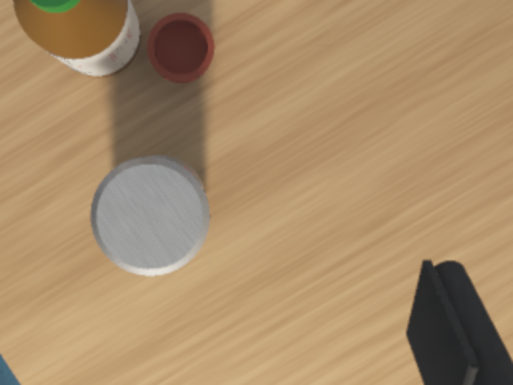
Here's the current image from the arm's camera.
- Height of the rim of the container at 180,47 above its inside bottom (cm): 1.6
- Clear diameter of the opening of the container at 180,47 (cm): 3.7
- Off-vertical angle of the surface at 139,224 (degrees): 90
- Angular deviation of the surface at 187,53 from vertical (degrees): 90
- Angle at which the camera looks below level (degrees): 84
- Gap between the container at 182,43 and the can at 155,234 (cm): 5.1
